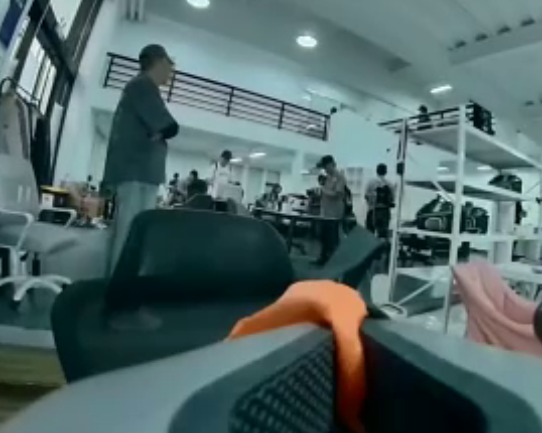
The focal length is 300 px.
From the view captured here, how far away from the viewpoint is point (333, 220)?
13.273 ft

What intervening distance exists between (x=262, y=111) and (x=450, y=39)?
4.17 meters

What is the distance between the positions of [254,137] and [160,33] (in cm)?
285.6

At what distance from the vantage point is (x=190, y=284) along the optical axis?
56.8cm

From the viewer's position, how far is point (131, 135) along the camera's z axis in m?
1.64

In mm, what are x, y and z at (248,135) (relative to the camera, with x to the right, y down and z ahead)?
(-468, -1572, 5949)

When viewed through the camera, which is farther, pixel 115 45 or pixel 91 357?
pixel 115 45

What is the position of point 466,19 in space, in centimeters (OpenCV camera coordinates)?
(160.1, -167.6, 189.1)

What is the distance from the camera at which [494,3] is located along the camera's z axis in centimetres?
158.6

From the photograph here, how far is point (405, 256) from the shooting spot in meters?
4.70

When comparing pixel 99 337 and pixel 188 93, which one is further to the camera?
pixel 188 93

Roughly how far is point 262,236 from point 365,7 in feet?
7.62

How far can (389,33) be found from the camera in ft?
7.05

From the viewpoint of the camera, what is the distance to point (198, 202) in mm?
4216

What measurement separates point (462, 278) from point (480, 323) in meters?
0.27

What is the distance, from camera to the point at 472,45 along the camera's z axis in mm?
2171

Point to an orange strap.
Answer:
(339,327)

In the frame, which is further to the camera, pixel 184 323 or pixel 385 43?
pixel 385 43
